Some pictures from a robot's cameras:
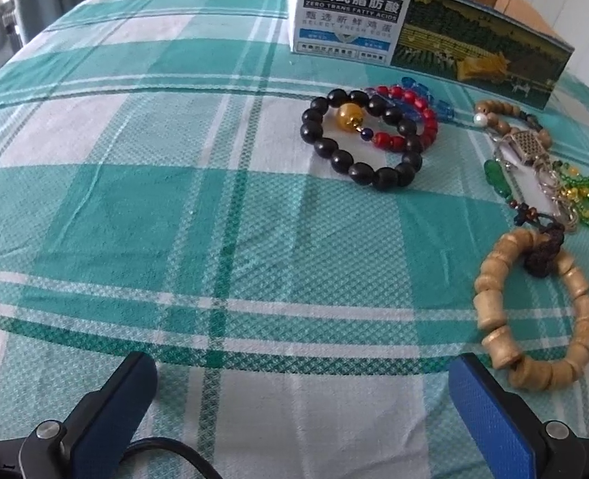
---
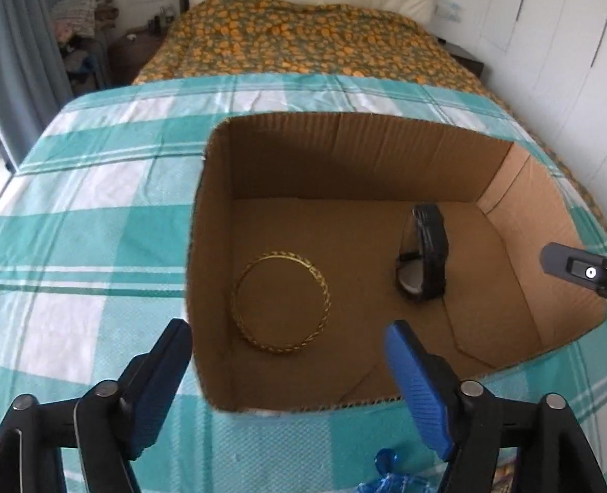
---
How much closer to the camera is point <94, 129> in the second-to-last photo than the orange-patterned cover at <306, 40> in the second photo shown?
49.5 inches
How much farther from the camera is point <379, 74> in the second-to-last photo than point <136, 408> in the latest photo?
7.8 inches
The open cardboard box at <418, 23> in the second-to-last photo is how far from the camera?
9.2 inches
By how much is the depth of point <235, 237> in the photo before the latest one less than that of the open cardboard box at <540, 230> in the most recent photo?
3.6 inches
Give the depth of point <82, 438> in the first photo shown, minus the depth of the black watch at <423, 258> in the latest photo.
-5.8 inches
